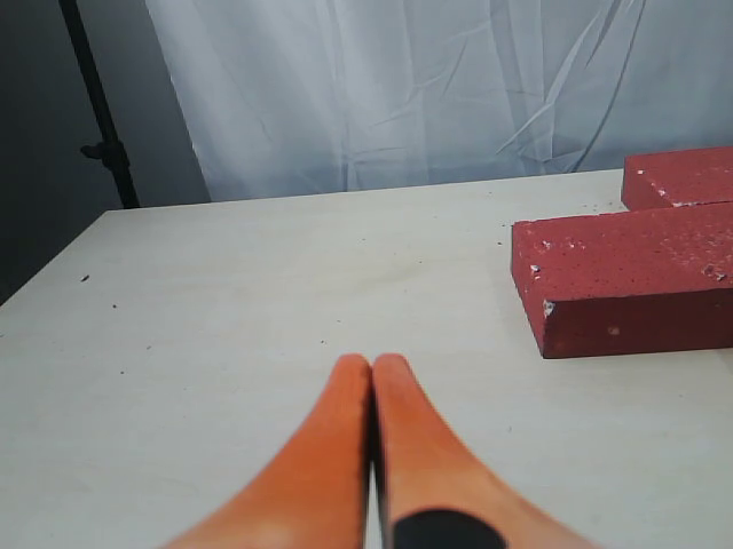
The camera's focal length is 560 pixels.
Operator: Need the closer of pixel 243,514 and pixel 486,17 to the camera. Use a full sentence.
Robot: Between pixel 243,514 and pixel 486,17, the one more in the foreground is pixel 243,514.
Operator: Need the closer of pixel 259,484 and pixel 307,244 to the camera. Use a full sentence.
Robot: Between pixel 259,484 and pixel 307,244, the one more in the foreground is pixel 259,484.
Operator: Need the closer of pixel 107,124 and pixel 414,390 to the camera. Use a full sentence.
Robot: Between pixel 107,124 and pixel 414,390, the one more in the foreground is pixel 414,390.
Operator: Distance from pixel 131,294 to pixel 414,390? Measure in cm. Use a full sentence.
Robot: Measured point to point, pixel 414,390 and pixel 131,294 are 50.9 centimetres apart.
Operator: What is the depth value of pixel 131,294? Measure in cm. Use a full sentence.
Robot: Seen from the camera, pixel 131,294 lies at a depth of 55.0 centimetres.
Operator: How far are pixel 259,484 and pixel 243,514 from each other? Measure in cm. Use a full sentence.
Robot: The distance separating pixel 259,484 and pixel 243,514 is roughly 0.7 centimetres.
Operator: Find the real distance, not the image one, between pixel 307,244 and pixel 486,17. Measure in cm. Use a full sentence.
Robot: The distance separating pixel 307,244 and pixel 486,17 is roughly 32.4 centimetres.
